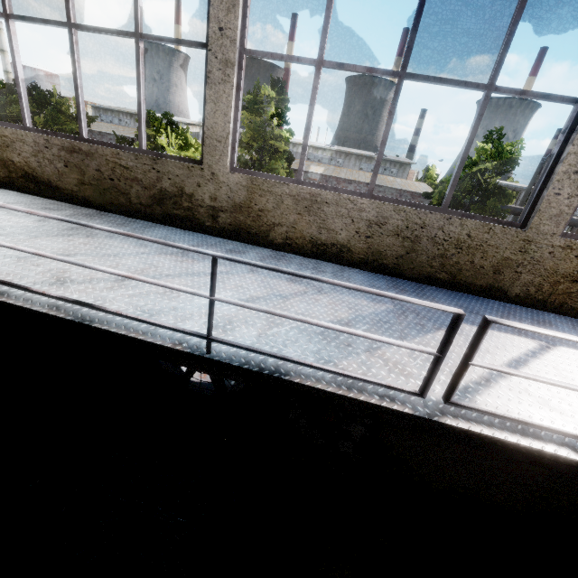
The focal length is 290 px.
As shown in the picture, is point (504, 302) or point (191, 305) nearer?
point (191, 305)

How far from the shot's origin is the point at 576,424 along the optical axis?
1829mm

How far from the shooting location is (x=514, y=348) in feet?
8.65

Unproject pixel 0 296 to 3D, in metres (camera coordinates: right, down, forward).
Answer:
(-2.01, 0.05, 2.01)

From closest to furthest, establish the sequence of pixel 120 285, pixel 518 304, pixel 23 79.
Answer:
pixel 120 285, pixel 518 304, pixel 23 79

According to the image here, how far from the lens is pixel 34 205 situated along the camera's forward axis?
4.09 metres

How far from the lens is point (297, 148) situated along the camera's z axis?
1715 inches

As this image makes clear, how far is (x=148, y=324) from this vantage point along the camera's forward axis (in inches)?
79.3

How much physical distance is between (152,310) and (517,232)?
4039 millimetres

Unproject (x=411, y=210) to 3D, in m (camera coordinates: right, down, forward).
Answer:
(1.51, -0.96, 3.57)

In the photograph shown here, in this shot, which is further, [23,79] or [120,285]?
[23,79]

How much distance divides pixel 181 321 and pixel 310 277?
1.13m

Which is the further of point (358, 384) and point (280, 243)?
point (280, 243)

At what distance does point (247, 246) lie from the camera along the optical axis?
4062mm

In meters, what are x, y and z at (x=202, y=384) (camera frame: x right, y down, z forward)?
(-1.66, 1.83, 5.56)

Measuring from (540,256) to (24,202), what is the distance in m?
6.88

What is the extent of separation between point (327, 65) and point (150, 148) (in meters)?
20.0

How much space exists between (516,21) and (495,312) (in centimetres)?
294

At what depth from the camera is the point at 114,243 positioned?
329 centimetres

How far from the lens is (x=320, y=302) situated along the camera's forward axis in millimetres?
2818

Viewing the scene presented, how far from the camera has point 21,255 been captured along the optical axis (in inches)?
104

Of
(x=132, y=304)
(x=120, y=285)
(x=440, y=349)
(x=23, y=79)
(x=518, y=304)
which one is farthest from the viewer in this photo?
(x=23, y=79)

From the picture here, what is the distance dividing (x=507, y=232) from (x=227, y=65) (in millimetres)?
3846
